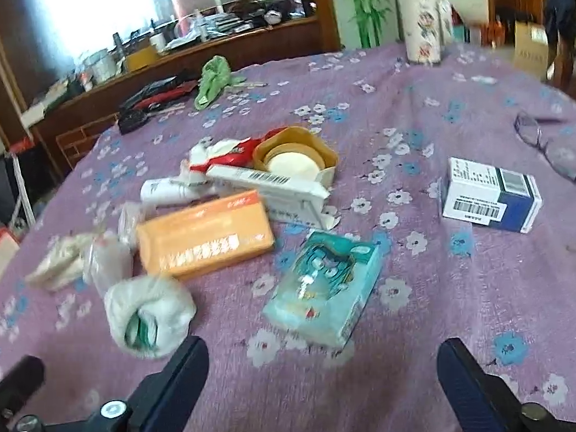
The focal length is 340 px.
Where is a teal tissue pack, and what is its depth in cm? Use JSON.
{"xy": [325, 286], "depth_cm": 21.0}
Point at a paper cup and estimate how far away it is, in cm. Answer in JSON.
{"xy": [419, 17], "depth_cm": 50.4}
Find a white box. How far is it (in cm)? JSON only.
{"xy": [273, 194], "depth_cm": 26.1}
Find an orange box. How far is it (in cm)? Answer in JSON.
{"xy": [205, 239], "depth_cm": 24.6}
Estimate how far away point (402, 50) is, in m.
0.664
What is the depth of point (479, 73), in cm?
50.2
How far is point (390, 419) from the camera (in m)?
0.162
